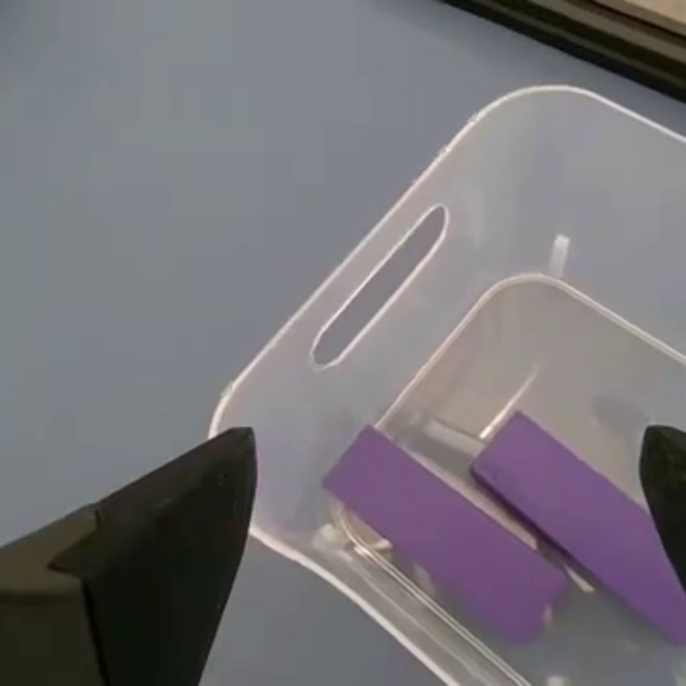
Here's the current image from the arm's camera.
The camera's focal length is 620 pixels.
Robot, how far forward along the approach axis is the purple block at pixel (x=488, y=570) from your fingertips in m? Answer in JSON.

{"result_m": 0.047}

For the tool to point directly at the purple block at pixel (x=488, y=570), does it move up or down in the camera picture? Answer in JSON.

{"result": "down"}

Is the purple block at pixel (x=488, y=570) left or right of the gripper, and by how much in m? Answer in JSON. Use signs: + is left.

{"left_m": -0.019}

